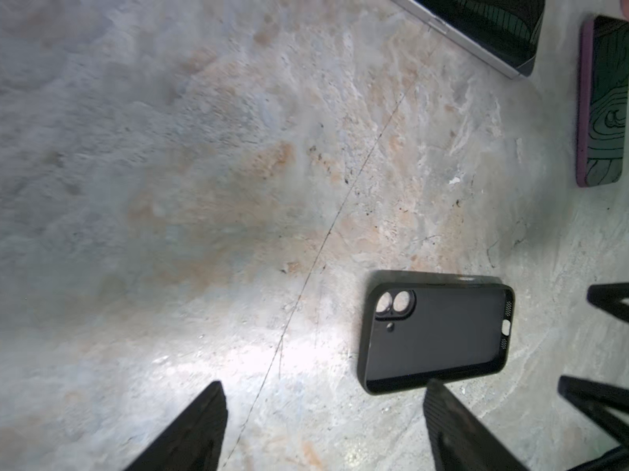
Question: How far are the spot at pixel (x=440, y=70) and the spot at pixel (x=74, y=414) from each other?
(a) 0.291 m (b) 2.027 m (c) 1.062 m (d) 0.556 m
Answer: (a)

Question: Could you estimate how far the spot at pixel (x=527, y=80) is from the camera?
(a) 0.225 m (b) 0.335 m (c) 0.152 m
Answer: (a)

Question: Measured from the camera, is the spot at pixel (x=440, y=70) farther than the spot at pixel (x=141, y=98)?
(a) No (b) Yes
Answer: (b)

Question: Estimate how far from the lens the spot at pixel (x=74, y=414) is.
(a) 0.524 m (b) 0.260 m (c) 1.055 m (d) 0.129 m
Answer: (d)

